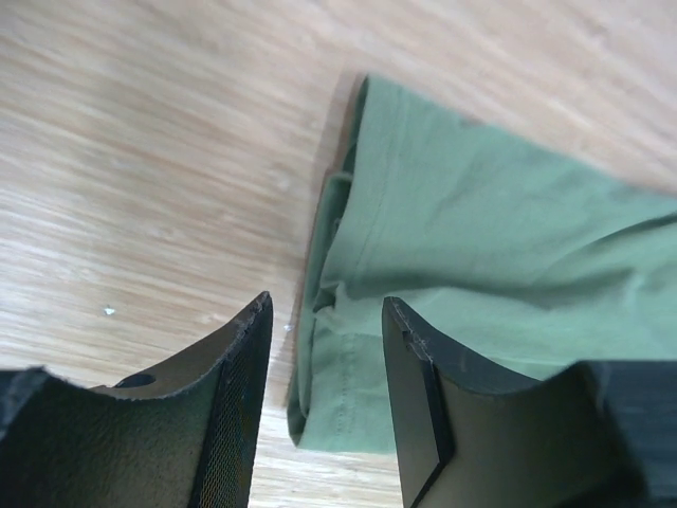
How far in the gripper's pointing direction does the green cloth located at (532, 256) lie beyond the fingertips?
3.0 inches
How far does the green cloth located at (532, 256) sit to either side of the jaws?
4.7 inches to the right
